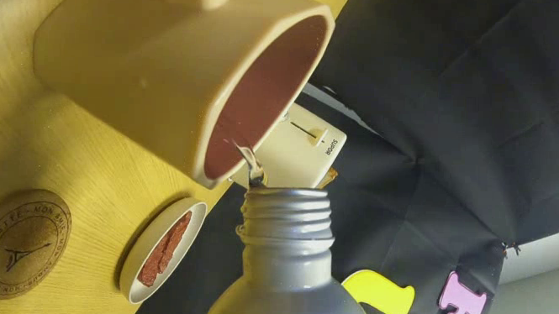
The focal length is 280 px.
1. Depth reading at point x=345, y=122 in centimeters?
97.9
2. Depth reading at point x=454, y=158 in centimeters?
90.3
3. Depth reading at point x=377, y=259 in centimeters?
72.9
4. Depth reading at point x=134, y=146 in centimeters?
18.6
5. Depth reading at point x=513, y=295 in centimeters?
151.6
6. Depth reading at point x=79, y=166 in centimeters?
13.5
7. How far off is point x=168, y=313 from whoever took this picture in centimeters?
49.0
